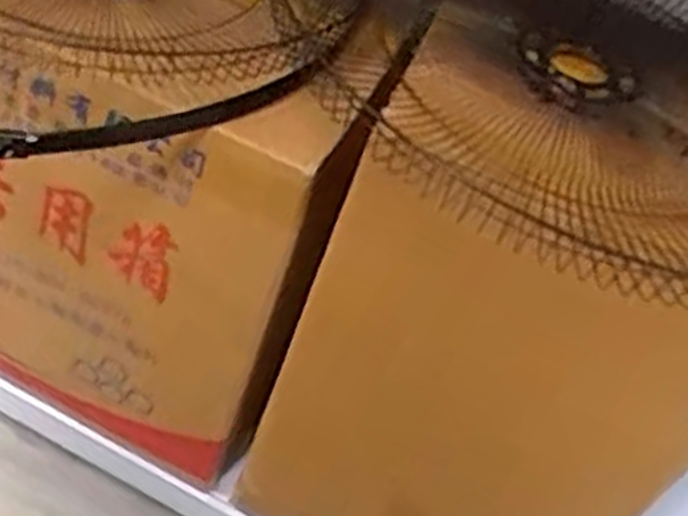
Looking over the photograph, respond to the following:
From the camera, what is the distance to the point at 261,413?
3.225ft

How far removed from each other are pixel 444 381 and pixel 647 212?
0.656 ft

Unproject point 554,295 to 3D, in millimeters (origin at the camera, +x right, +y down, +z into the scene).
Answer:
(124, 22, 630)

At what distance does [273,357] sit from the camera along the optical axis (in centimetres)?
93.9

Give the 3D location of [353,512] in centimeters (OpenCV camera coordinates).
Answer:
(0.7, 24.4, 99.4)

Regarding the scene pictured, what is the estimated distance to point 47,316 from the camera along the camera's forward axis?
0.970 m

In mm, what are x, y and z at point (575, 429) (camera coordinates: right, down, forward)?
(162, 121, 754)

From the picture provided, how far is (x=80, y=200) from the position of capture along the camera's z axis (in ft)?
2.810

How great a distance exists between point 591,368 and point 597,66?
0.227 metres

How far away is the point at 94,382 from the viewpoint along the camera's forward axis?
3.263 feet

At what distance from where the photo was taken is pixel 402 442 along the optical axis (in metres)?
0.892

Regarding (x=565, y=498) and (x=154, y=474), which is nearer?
(x=565, y=498)

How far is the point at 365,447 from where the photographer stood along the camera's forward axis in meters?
0.927

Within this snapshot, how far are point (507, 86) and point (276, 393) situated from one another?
0.356 m

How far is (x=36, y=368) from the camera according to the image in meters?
1.034

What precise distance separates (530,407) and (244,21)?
0.389m

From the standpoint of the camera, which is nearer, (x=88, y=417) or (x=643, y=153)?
(x=643, y=153)

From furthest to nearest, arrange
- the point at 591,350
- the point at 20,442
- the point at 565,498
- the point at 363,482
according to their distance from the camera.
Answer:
1. the point at 20,442
2. the point at 363,482
3. the point at 565,498
4. the point at 591,350

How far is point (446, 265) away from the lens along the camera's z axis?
68.2 centimetres

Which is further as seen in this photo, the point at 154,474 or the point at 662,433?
the point at 154,474

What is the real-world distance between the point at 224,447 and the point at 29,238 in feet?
0.947

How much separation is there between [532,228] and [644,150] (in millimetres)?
193

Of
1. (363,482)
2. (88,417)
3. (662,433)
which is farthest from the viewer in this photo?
(88,417)
